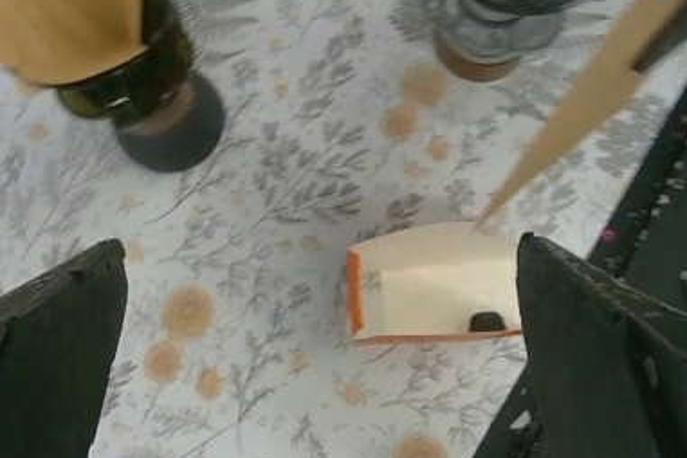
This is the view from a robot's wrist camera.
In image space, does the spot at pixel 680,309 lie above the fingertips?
no
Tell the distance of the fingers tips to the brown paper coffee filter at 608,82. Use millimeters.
166 mm
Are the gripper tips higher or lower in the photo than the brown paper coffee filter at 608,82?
lower
